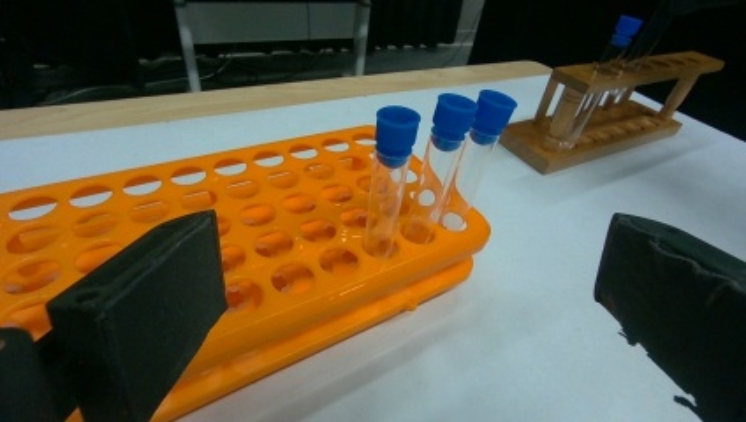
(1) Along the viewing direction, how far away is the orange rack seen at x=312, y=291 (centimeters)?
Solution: Roughly 15.8 cm.
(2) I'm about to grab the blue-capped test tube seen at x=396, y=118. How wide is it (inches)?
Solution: Roughly 0.5 in.
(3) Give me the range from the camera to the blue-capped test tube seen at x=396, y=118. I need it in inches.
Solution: Roughly 5.7 in.
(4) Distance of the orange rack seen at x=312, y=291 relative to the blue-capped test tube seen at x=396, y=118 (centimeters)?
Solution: Roughly 7.7 cm.
